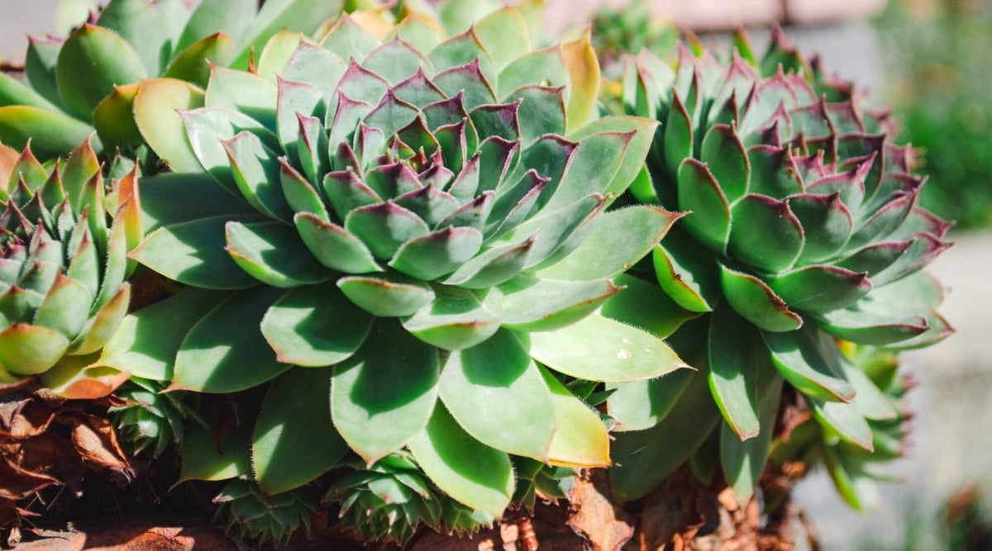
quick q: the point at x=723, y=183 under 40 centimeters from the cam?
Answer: Yes
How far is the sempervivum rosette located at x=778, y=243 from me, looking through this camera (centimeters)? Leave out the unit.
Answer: 31.7
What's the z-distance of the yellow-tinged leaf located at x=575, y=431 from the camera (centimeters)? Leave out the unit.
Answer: 29.4
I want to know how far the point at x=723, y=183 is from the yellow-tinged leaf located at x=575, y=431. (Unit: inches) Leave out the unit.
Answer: 2.9
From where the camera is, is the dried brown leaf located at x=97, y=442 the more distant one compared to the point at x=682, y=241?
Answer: No
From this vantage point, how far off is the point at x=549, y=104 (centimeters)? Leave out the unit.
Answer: 30.6
